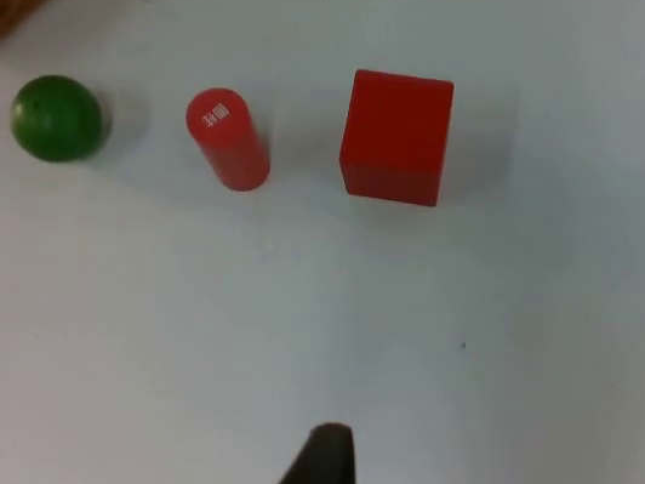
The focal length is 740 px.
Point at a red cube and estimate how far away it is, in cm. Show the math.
Location: (392, 154)
Edge pixels: (386, 198), (404, 77)
Apparent size = sqrt((404 - 386)^2 + (198 - 77)^2) = 122 px
Physical size: about 6.1 cm
Depth = focal length * physical size / apparent size = 740 * 6.1 / 122 = 37.0 cm
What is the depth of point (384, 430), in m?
0.357
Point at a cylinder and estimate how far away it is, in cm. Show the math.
Location: (220, 121)
Edge pixels: (204, 152), (254, 127)
Apparent size = sqrt((254 - 204)^2 + (152 - 127)^2) = 56 px
Physical size: about 2.6 cm
Depth = focal length * physical size / apparent size = 740 * 2.6 / 56 = 34.4 cm
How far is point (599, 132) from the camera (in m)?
0.395
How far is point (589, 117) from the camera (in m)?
0.397
